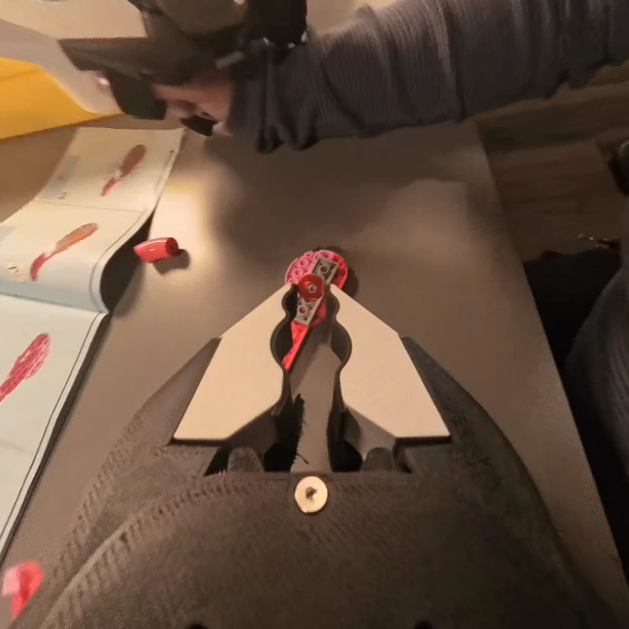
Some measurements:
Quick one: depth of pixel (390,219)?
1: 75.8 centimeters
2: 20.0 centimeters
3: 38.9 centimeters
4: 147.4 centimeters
2
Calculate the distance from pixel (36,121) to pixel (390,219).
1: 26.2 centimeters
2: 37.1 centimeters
2
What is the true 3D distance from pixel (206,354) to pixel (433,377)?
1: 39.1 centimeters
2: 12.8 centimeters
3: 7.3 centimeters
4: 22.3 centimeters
3
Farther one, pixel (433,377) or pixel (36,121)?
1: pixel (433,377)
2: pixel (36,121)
2
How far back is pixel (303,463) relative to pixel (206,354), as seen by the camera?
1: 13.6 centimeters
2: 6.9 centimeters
2
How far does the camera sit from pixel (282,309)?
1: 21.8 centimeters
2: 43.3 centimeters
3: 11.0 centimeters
3
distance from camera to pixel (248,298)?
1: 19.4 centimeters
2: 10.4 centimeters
1
